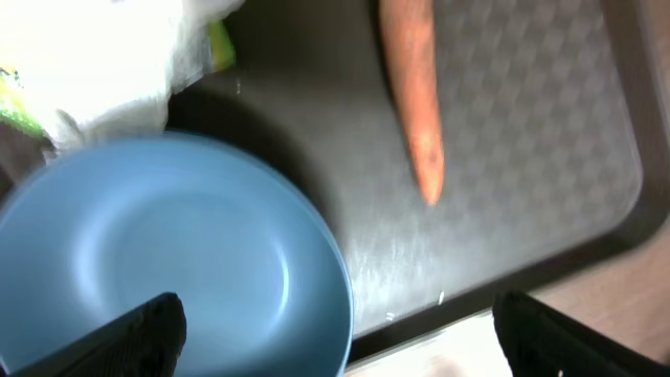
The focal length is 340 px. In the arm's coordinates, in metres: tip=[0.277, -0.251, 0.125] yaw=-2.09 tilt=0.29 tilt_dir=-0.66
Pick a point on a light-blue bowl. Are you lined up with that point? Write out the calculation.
Light-blue bowl: at (154, 215)
Where the gripper would land: (327, 206)
Gap right in the picture ≈ -0.113 m
Gap up in the picture ≈ -0.006 m
Picture right, in the arm's axes = (cos(yaw), sin(yaw)) = (cos(-2.09), sin(-2.09)) = (-0.496, -0.868)
Picture up, in the arm's axes = (-sin(yaw), cos(yaw)) = (0.868, -0.496)
Move = gap right × picture right + gap up × picture up = -0.113 × (-0.496, -0.868) + (-0.006) × (0.868, -0.496) = (0.051, 0.101) m
New position = tip + move = (0.277, -0.251) + (0.051, 0.101) = (0.328, -0.150) m
Distance to move = √(0.051² + 0.101²) = 0.113 m
Lined up (within 0.02 m)? 0.113 ≥ 0.02, so no
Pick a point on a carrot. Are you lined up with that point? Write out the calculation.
Carrot: at (417, 104)
Where the gripper would land: (327, 206)
Gap right in the picture ≈ 0.050 m
Gap up in the picture ≈ 0.064 m
Picture right, in the arm's axes = (cos(yaw), sin(yaw)) = (cos(-2.09), sin(-2.09)) = (-0.496, -0.868)
Picture up, in the arm's axes = (-sin(yaw), cos(yaw)) = (0.868, -0.496)
Move = gap right × picture right + gap up × picture up = 0.050 × (-0.496, -0.868) + 0.064 × (0.868, -0.496) = (0.031, -0.075) m
New position = tip + move = (0.277, -0.251) + (0.031, -0.075) = (0.308, -0.326) m
Distance to move = √(0.031² + (-0.075)²) = 0.081 m
Lined up (within 0.02 m)? 0.081 ≥ 0.02, so no
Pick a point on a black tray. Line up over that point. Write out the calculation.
Black tray: at (555, 203)
Where the gripper would land: (327, 206)
Gap right in the picture ≈ 0.155 m
Gap up in the picture ≈ 0.001 m
Picture right, in the arm's axes = (cos(yaw), sin(yaw)) = (cos(-2.09), sin(-2.09)) = (-0.496, -0.868)
Picture up, in the arm's axes = (-sin(yaw), cos(yaw)) = (0.868, -0.496)
Move = gap right × picture right + gap up × picture up = 0.155 × (-0.496, -0.868) + 0.001 × (0.868, -0.496) = (-0.076, -0.135) m
New position = tip + move = (0.277, -0.251) + (-0.076, -0.135) = (0.201, -0.386) m
Distance to move = √((-0.076)² + (-0.135)²) = 0.155 m
Lined up before the move (within 0.02 m)? 0.155 ≥ 0.02, so no
